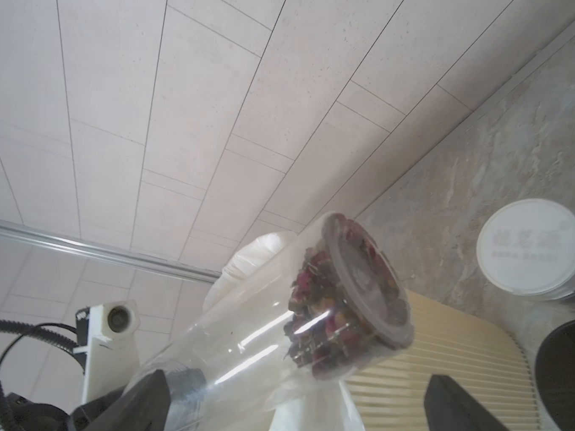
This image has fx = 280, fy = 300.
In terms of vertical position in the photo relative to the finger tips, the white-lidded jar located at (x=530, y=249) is further up.
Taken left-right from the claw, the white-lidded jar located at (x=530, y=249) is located 158 millimeters right.
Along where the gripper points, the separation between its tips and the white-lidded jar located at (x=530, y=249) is 104 millimeters.
